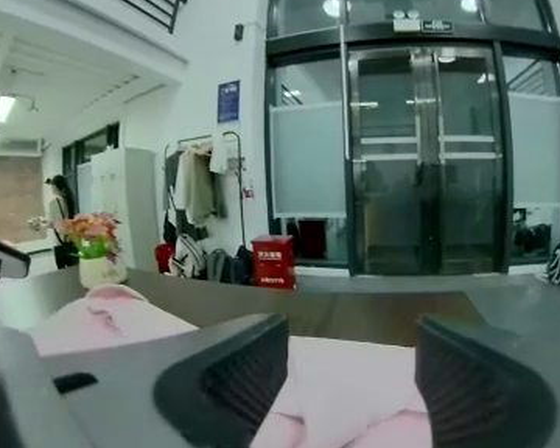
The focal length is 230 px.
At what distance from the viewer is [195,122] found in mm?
2639

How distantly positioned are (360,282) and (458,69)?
7.974ft

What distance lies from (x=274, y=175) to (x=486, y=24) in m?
2.905

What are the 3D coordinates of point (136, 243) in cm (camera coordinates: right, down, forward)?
(-179.4, 25.5, 287.5)

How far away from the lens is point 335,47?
208.2 cm

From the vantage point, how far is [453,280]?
1.872 meters

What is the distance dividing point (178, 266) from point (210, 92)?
1892 mm

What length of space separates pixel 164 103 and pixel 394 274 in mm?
3481

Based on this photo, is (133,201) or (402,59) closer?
(402,59)

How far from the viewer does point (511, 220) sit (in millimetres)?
1581

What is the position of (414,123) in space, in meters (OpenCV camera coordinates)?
(1.270, -0.985, 1.894)

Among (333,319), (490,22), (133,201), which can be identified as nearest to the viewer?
(333,319)

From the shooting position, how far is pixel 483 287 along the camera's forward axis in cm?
160.1

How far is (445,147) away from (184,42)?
11.133 feet

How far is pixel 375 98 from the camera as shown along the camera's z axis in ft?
6.617

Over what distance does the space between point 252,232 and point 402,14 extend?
2.796m

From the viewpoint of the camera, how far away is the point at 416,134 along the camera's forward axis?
1905mm

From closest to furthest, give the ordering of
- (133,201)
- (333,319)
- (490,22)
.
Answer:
(333,319), (490,22), (133,201)

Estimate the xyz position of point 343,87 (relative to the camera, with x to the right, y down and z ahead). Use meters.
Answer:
(0.582, -1.385, 2.091)

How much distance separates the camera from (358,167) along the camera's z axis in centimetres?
221.1

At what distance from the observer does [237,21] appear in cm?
222.9

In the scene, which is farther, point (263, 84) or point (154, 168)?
point (154, 168)

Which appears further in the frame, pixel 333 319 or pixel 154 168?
pixel 154 168
